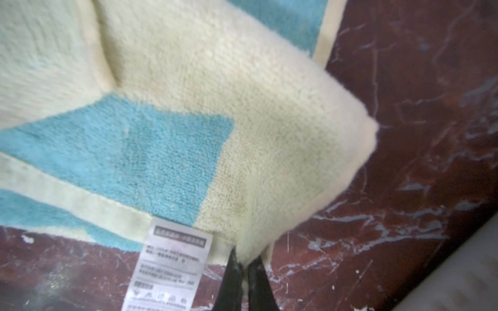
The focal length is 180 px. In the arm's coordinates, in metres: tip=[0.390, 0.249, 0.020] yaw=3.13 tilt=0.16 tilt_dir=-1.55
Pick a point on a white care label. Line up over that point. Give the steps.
White care label: pixel (163, 286)
Going straight down, the gripper lands at: (241, 242)
Error right in the image ~ -0.037 m
Error up in the image ~ -0.005 m
Image right, in the arm's axes = (cos(yaw), sin(yaw)) = (cos(3.13), sin(3.13)) = (-1.000, 0.012)
Image up, in the arm's axes = (-sin(yaw), cos(yaw)) = (-0.012, -1.000)
Move = error right * image right + error up * image up = -0.037 * (-1.000, 0.012) + (-0.005) * (-0.012, -1.000) = (0.037, 0.005) m
Goal = tip + move = (0.390, 0.249) + (0.037, 0.005) = (0.427, 0.254) m
Distance to move = sqrt(0.037**2 + 0.005**2) = 0.037 m
Lined up before the move (within 0.02 m)? 0.037 >= 0.02, so no
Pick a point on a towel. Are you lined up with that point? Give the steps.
Towel: pixel (170, 113)
Going straight down, the gripper lands at: (241, 242)
Error right in the image ~ -0.028 m
Error up in the image ~ 0.071 m
Image right, in the arm's axes = (cos(yaw), sin(yaw)) = (cos(3.13), sin(3.13)) = (-1.000, 0.012)
Image up, in the arm's axes = (-sin(yaw), cos(yaw)) = (-0.012, -1.000)
Move = error right * image right + error up * image up = -0.028 * (-1.000, 0.012) + 0.071 * (-0.012, -1.000) = (0.027, -0.071) m
Goal = tip + move = (0.390, 0.249) + (0.027, -0.071) = (0.417, 0.178) m
Distance to move = sqrt(0.027**2 + (-0.071)**2) = 0.076 m
Lined up (within 0.02 m)? 0.076 >= 0.02, so no
